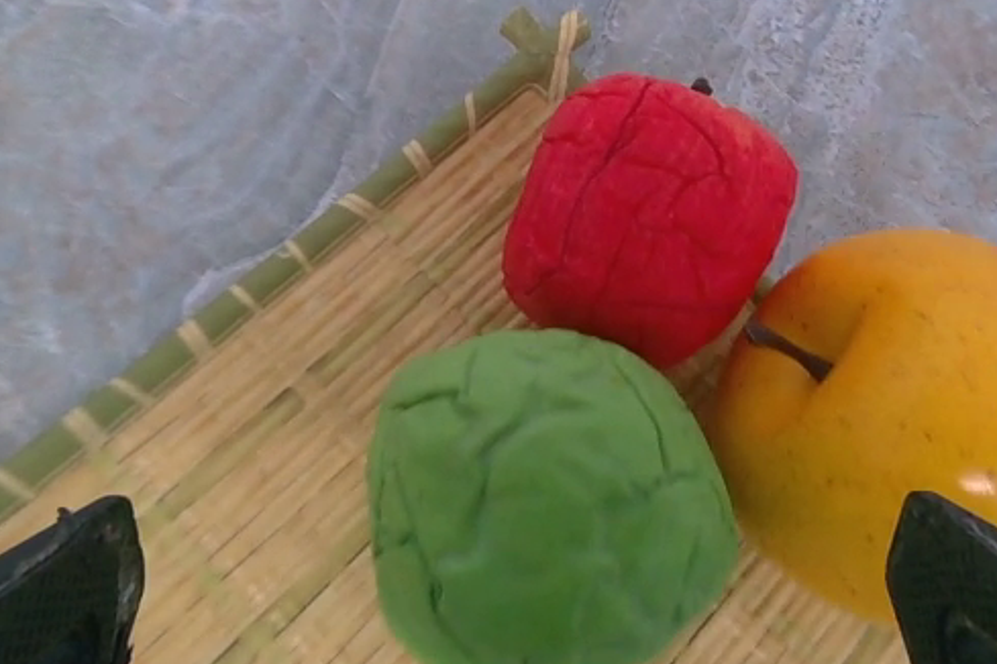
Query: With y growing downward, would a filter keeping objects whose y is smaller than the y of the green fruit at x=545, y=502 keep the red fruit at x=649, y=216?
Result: Yes.
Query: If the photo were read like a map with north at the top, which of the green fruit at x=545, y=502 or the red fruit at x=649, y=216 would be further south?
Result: The green fruit.
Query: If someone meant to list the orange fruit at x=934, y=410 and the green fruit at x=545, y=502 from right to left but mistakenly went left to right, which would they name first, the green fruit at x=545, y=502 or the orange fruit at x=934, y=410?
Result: The green fruit.
